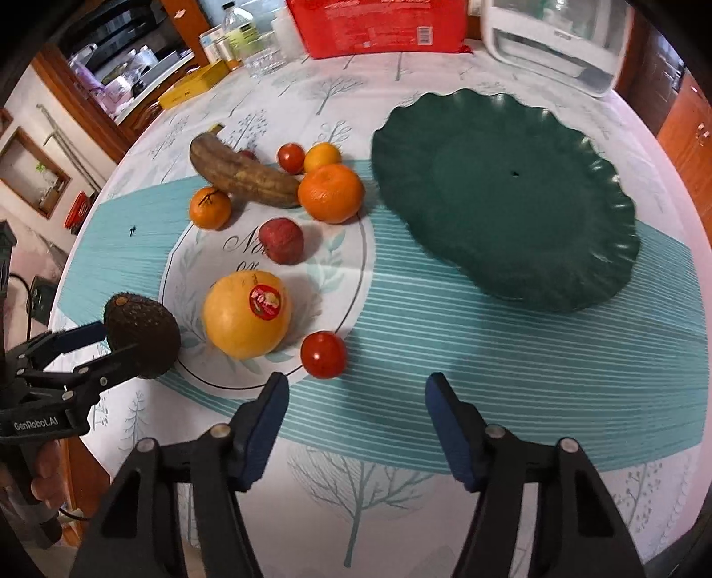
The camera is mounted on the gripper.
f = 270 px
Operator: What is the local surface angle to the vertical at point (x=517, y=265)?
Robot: 67 deg
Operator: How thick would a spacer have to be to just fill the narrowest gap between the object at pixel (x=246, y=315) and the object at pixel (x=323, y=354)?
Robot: 1.2 centimeters
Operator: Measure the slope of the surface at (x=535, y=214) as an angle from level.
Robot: 1 deg
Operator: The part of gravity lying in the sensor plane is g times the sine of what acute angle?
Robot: 24 deg
